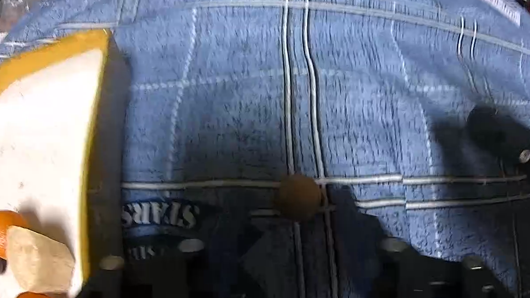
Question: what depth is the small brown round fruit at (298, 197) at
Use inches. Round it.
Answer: 5 in.

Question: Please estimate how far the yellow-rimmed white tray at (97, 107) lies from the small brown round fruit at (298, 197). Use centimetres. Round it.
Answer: 11 cm.

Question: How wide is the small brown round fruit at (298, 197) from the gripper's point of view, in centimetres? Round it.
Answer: 2 cm.

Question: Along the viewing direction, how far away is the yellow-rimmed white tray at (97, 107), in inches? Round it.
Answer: 4 in.

